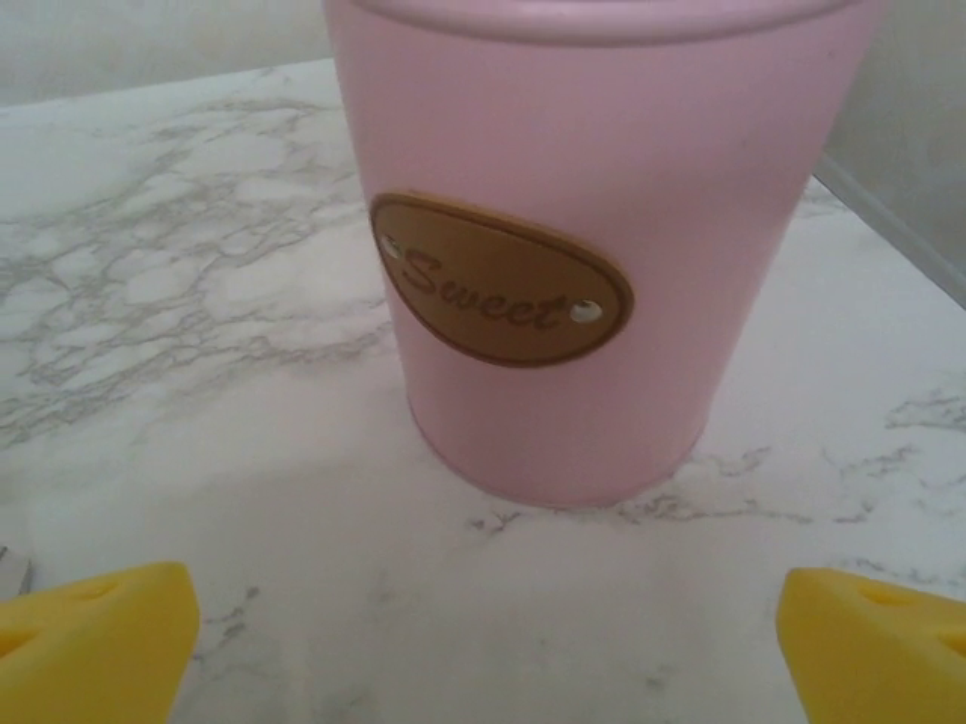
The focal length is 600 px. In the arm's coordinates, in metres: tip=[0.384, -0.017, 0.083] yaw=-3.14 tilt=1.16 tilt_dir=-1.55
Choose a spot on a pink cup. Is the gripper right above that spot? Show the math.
Pink cup: at (581, 257)
Spot straight below the gripper: (499, 703)
Offset right in the image: about 0.018 m
Offset up in the image: about 0.048 m
Image right, in the arm's axes = (cos(yaw), sin(yaw)) = (cos(-3.14), sin(-3.14)) = (-1.000, -0.002)
Image up, in the arm's axes = (-sin(yaw), cos(yaw)) = (0.002, -1.000)
Move = offset right * image right + offset up * image up = 0.018 * (-1.000, -0.002) + 0.048 * (0.002, -1.000) = (-0.018, -0.048) m
Target = tip + move = (0.384, -0.017) + (-0.018, -0.048) = (0.366, -0.065) m
Distance to move = sqrt((-0.018)^2 + (-0.048)^2) = 0.051 m
Lined up (within 0.02 m)? 0.051 >= 0.02, so no
